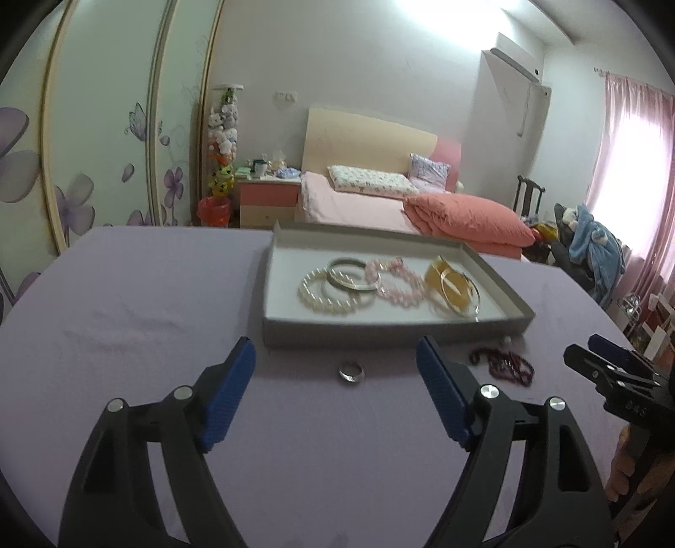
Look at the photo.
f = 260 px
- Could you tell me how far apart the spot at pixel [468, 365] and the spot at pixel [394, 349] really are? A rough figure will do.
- around 3 inches
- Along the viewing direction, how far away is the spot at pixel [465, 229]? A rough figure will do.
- around 45 inches
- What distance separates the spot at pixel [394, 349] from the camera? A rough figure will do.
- around 9 inches
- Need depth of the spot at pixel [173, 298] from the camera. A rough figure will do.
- around 9 inches
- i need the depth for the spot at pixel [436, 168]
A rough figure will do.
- around 81 inches
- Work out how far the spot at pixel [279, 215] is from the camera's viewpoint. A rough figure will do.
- around 75 inches
